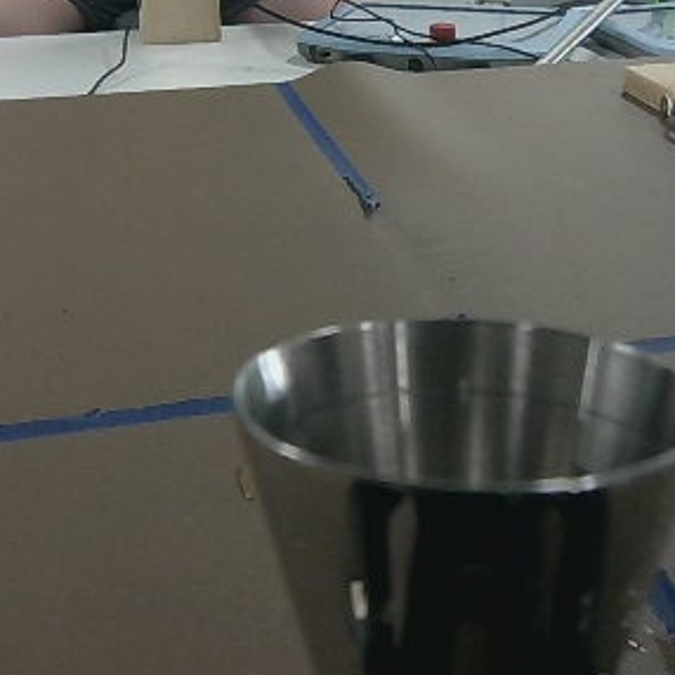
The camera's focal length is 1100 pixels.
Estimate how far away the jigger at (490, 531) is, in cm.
17.2
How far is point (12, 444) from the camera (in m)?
0.341
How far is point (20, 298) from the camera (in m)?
0.437
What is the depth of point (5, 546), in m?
0.295
